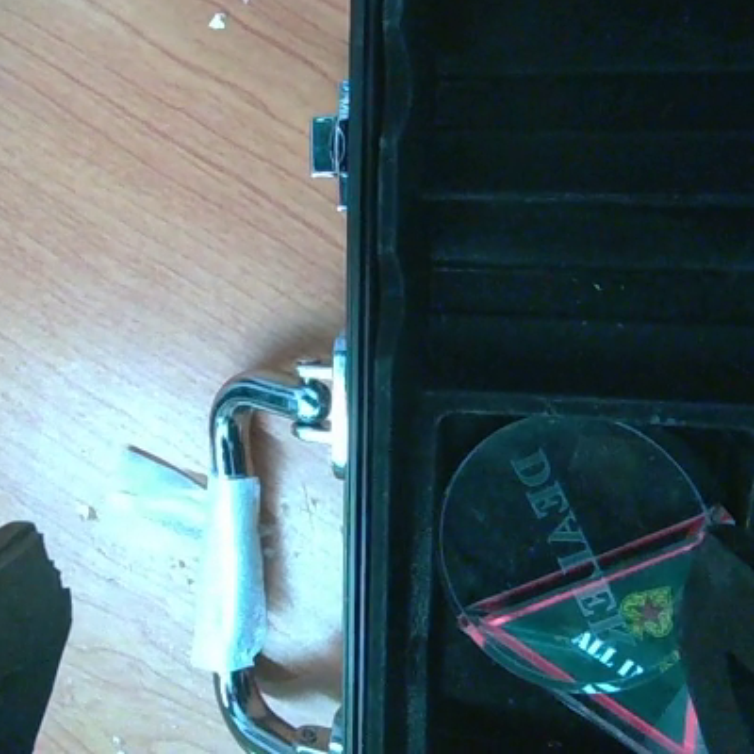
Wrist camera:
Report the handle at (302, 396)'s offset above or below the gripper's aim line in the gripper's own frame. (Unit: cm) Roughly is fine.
The gripper should go 2 centimetres down.
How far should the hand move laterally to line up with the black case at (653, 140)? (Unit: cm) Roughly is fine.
From here, 6 centimetres to the right.
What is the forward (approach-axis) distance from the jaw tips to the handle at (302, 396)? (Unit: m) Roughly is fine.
Around 0.07 metres forward.
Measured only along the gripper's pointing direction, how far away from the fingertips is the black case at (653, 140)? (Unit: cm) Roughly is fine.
Roughly 9 centimetres.
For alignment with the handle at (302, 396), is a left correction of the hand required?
Yes
